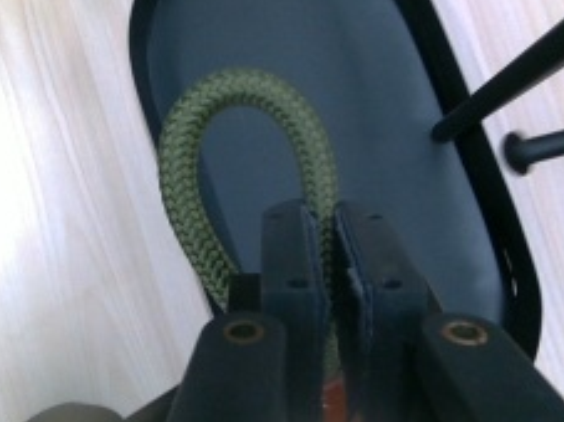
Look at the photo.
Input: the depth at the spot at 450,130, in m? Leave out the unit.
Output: 0.266
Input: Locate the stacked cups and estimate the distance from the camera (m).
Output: Not in this picture.
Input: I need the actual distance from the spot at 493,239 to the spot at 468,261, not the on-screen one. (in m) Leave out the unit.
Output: 0.017
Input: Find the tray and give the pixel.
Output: 170,1
